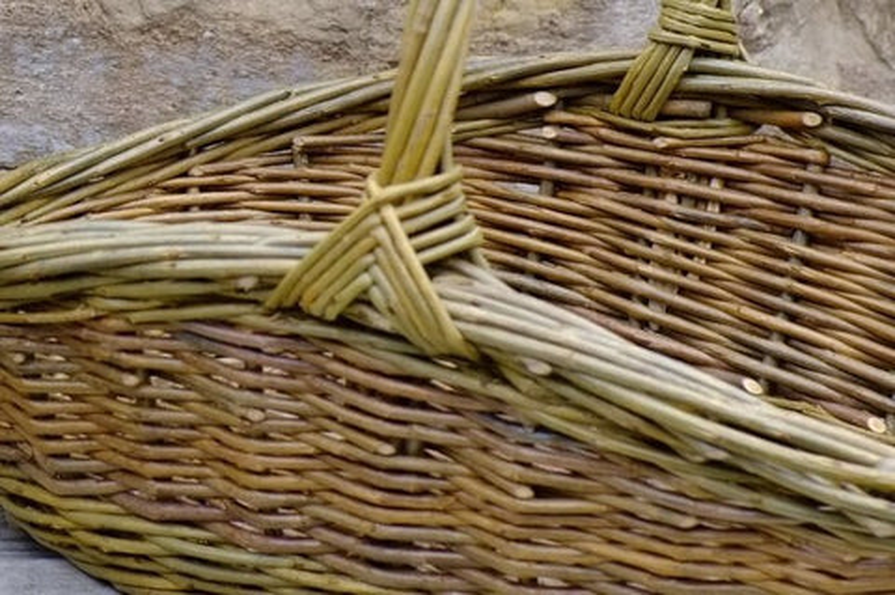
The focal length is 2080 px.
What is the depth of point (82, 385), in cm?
91.0
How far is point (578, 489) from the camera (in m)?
0.81
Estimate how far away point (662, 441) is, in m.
0.78
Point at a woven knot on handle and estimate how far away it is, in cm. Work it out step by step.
Pixel: (390, 260)
Endpoints: (269, 306), (470, 215)
Apparent size = √((470 - 269)² + (306 - 215)²) = 221 px
Actual size ≈ 8.5 cm
Depth = focal length · actual size / apparent size = 2080 · 8.5 / 221 = 80.0 cm
